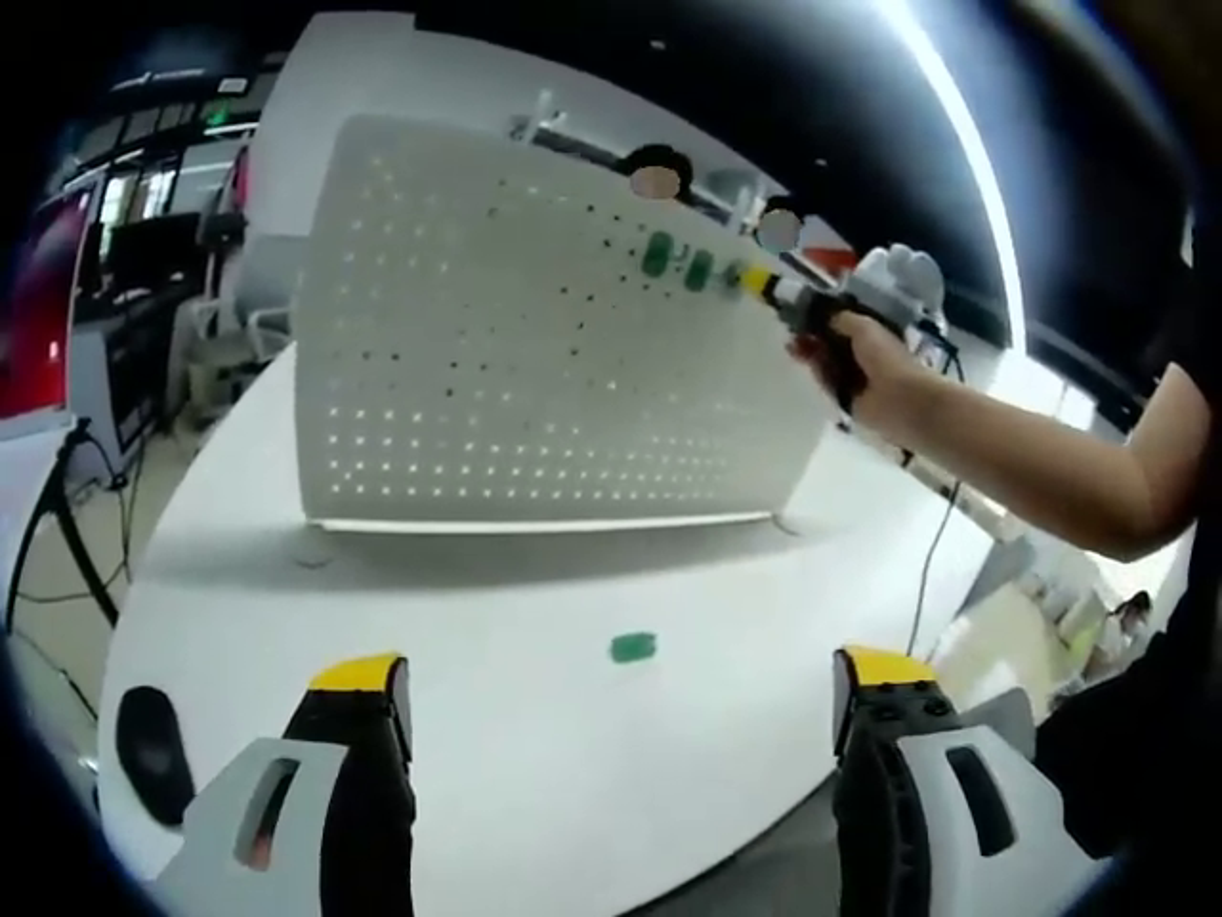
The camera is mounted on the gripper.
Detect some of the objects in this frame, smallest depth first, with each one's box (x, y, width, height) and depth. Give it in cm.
white perforated board: [296, 117, 536, 406], 31.2 cm
green block: [609, 632, 48, 33], 33.4 cm
green block: [642, 231, 32, 48], 33.6 cm
green block: [684, 250, 30, 42], 36.6 cm

